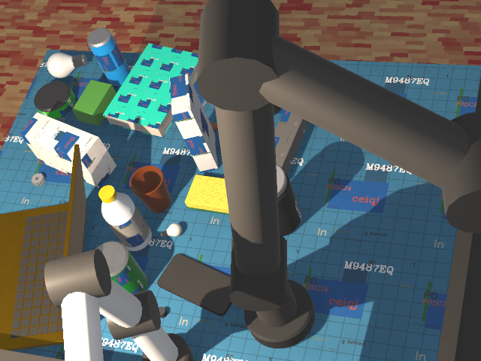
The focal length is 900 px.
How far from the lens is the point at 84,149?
174.4cm

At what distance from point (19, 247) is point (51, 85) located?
1.291 ft

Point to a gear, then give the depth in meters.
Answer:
(38, 179), 1.851 meters

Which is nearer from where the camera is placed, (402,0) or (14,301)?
(14,301)

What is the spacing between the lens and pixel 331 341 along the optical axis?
1.507 m

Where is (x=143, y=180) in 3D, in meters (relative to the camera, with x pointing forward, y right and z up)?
(1.731, -0.186, -0.001)

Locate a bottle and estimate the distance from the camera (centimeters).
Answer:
(124, 219), 162.1 centimeters

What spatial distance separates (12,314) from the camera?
1.681 m

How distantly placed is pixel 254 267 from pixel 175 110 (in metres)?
0.411

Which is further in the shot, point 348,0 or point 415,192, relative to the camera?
point 348,0

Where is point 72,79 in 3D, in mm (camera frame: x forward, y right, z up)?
(2006, -375, 226)

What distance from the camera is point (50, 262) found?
3.879 feet

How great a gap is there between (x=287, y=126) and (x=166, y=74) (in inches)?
12.51

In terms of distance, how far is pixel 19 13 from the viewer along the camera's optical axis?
3.505 meters

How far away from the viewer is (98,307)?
1.176 meters

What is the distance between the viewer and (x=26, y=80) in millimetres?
3285

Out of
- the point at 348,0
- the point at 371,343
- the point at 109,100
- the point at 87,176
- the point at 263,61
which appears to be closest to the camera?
the point at 263,61

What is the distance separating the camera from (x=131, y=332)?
138.3 centimetres

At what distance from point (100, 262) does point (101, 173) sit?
63.3 centimetres
